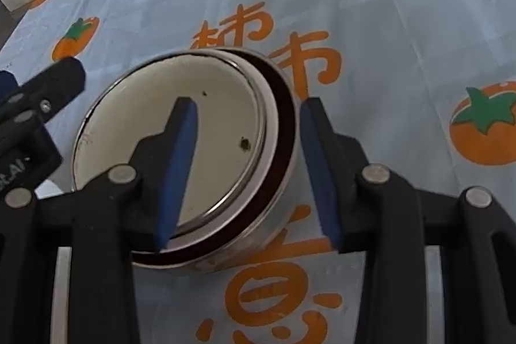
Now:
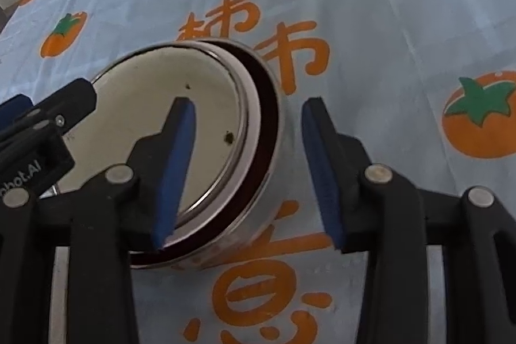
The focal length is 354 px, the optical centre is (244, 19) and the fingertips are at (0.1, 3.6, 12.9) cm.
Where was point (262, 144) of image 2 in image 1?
[280, 151]
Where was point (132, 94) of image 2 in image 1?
[150, 102]
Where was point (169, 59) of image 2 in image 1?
[188, 67]
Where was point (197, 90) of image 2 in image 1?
[214, 97]
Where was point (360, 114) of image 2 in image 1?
[369, 121]
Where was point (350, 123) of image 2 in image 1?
[358, 129]
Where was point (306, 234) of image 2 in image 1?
[318, 237]
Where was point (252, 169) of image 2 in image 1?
[269, 175]
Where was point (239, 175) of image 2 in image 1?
[256, 181]
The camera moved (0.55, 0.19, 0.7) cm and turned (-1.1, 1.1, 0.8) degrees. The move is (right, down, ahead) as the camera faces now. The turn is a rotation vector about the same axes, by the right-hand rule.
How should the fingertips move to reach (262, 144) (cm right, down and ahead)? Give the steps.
In image 1: (280, 151)
Lens distortion: too large to triangulate
Depth ~ 12.9 cm
Right of the camera ~ 0.7 cm
Down from the camera ~ 4.8 cm
Offset = (right, down, depth) - fingertips = (0.7, 4.8, 12.9) - (0.1, 3.6, 12.9) = (0.6, 1.2, 0.0) cm
Between the fingers? maybe
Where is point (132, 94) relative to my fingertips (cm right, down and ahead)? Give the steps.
In image 1: (150, 102)
Lens distortion: too large to triangulate
Depth ~ 18.8 cm
Right of the camera ~ -6.3 cm
Down from the camera ~ 4.2 cm
Offset = (right, down, depth) - fingertips = (-6.3, 4.2, 18.8) - (0.1, 3.6, 12.9) = (-6.4, 0.6, 5.9) cm
Between the fingers? no
